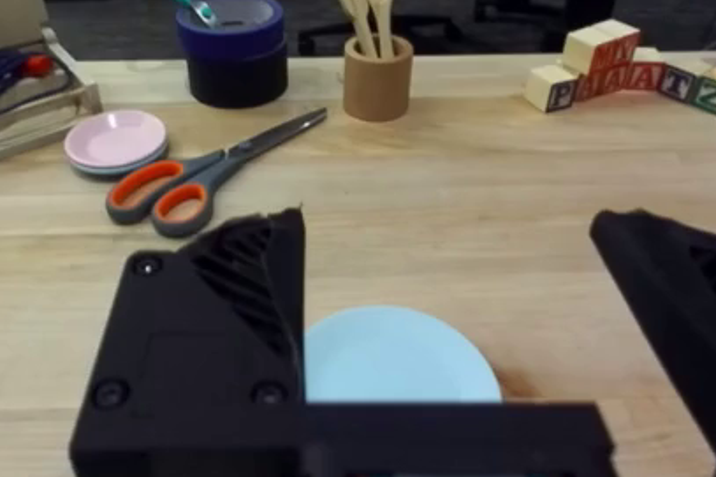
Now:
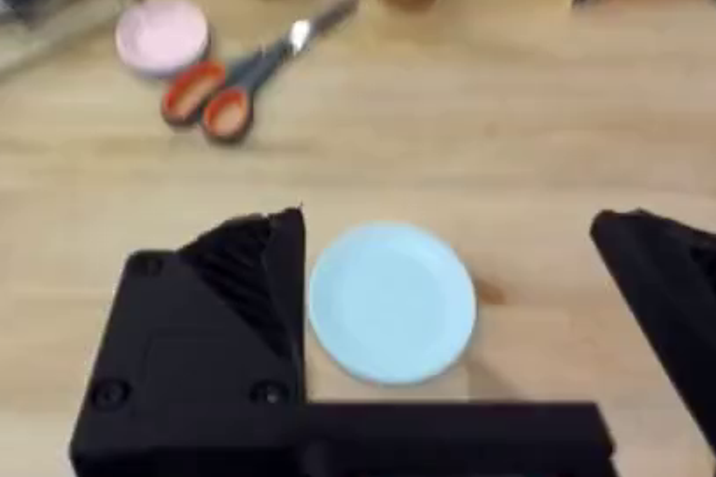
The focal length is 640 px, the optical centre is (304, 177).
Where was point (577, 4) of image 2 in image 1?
[551, 110]
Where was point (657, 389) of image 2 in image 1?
out of view
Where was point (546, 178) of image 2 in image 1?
[554, 259]
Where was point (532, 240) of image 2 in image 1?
[552, 322]
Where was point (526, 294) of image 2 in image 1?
[559, 383]
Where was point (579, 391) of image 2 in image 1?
out of view
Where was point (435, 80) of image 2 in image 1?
[413, 174]
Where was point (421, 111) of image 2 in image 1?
[401, 202]
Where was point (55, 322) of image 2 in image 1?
out of view
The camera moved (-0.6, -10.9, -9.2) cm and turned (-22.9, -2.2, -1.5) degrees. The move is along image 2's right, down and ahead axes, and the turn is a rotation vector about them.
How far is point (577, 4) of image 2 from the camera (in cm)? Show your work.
Match in image 1: (551, 110)
Lens distortion: small
Corrected for the turn = (551, 110) rotated by (22.9, 2.2, 1.5) degrees = (621, -171)
Shift in y = -171 - 4 = -175 px
Pixels from centre = -171 - 177 = -348 px
Depth = (focal length · move down - pixels from centre · move ahead) / shift = (640 · (-10.9) - (-348) · (-9.2)) / (-175) = (-6976 - 3201.6) / (-175) = -10177.6 / (-175) = 58.2 cm
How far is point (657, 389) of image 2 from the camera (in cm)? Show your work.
Match in image 1: out of view, so can't triangulate
Depth by eye ≈ 41.5 cm
